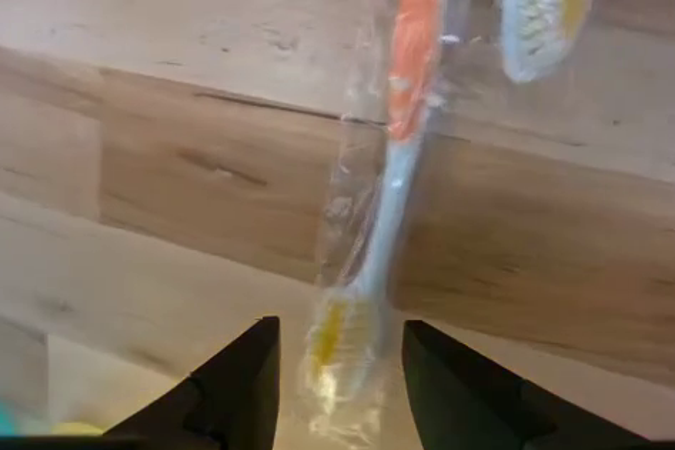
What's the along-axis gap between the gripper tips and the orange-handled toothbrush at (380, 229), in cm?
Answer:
Estimated 1.2 centimeters.
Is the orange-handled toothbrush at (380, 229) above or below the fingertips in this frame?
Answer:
In the frame, the orange-handled toothbrush at (380, 229) is above the fingertips.
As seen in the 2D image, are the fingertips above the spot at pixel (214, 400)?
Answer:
Yes.
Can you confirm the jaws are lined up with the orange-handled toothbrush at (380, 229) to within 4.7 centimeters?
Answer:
Yes.
